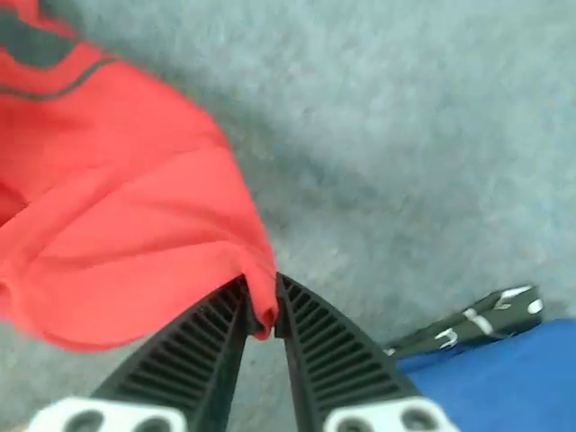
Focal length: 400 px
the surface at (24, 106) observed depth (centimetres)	19.2
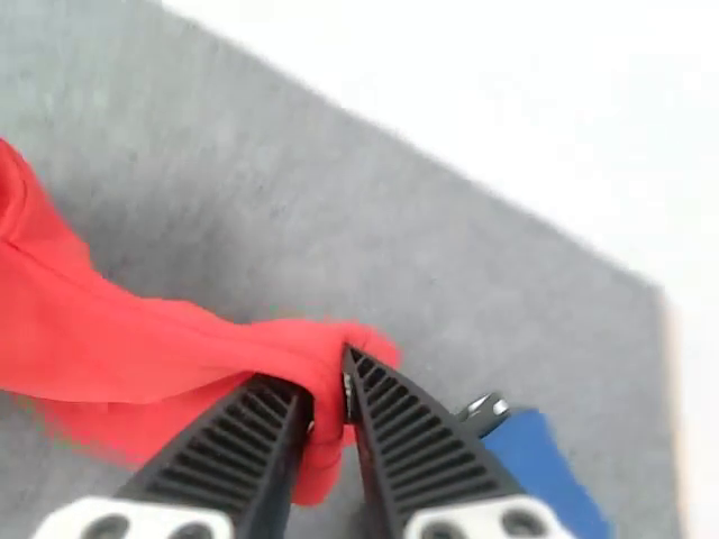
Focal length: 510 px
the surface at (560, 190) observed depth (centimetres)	54.5
